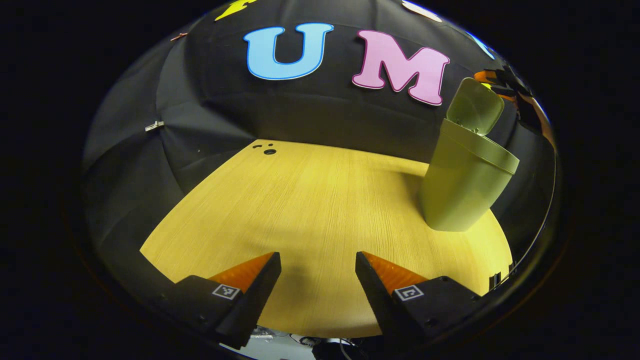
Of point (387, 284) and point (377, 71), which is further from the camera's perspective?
point (377, 71)

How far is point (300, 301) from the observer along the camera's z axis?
0.197m

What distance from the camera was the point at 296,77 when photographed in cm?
45.0

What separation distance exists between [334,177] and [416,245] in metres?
0.342

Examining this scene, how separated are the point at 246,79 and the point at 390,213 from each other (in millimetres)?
750

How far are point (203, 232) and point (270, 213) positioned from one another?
0.177 metres

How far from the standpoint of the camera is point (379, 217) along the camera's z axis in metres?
0.385

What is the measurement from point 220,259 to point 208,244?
2.07 inches

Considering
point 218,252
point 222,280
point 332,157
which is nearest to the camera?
point 222,280

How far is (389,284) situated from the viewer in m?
0.085

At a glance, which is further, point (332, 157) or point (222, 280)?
point (332, 157)

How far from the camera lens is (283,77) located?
45.2 cm

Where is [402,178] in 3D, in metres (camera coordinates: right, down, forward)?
(0.321, -0.033, 0.555)

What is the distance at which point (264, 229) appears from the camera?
32.4 centimetres

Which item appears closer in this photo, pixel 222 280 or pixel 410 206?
pixel 222 280

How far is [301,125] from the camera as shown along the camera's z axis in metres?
0.617

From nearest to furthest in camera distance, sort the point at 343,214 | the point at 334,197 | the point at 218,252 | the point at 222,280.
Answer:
1. the point at 222,280
2. the point at 218,252
3. the point at 343,214
4. the point at 334,197

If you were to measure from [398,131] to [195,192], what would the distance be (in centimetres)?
77.6

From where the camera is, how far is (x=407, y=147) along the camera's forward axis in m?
0.600

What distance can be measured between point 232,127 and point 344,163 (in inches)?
21.59

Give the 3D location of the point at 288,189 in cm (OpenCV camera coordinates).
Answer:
(-8.9, 0.9, 45.6)

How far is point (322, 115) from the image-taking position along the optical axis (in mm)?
569

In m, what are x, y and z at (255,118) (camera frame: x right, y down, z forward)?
(-0.280, -0.339, 0.604)
